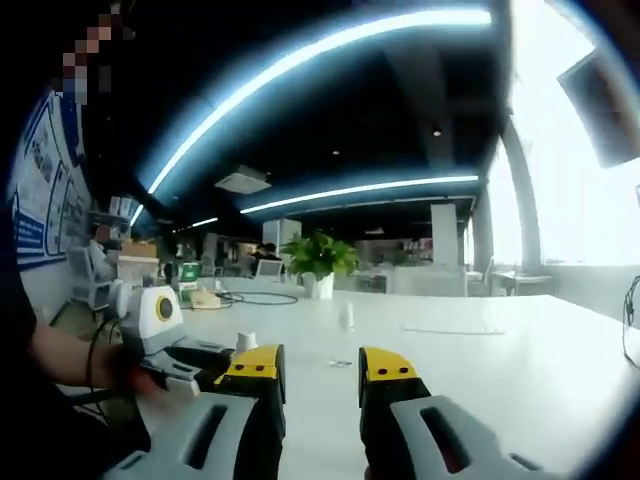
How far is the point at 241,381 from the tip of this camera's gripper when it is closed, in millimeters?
79

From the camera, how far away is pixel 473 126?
2.00 meters

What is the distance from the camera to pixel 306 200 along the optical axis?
184.92 inches

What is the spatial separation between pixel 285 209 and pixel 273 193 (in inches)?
30.48

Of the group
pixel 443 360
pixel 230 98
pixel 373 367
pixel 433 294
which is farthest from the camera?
pixel 230 98

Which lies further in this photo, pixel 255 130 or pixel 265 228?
pixel 265 228

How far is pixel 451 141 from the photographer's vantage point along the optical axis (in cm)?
240.7

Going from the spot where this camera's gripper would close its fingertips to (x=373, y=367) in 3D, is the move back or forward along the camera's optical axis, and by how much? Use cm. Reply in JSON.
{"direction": "back", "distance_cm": 4.8}

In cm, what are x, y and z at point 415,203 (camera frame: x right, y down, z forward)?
(216.7, -109.3, 488.7)

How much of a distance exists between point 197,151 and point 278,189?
1.91 metres

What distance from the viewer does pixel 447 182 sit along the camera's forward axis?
373.2cm

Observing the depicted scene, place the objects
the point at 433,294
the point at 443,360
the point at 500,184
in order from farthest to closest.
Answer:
1. the point at 500,184
2. the point at 433,294
3. the point at 443,360

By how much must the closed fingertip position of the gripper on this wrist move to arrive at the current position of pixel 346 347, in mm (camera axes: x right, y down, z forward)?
(28, 156, 286)

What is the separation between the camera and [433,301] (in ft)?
2.98

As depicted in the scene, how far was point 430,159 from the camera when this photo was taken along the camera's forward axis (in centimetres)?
295.1

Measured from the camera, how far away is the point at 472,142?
2316 mm

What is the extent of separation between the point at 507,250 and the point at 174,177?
6087 mm

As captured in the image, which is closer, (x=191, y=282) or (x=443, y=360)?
(x=443, y=360)

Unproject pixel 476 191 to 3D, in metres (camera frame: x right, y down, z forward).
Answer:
(3.356, -1.269, 3.840)

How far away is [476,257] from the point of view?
4.14 m

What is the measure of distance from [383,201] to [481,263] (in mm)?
2682

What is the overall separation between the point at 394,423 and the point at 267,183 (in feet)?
14.06

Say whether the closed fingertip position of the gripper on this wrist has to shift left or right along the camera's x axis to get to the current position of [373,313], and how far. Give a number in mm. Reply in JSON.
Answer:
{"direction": "right", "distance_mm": 151}

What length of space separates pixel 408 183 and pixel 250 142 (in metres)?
2.86

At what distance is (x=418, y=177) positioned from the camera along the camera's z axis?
352.9 centimetres

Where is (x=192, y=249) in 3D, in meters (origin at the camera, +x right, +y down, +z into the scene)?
(-3.584, 0.050, 4.817)

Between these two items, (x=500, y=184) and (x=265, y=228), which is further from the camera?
(x=265, y=228)
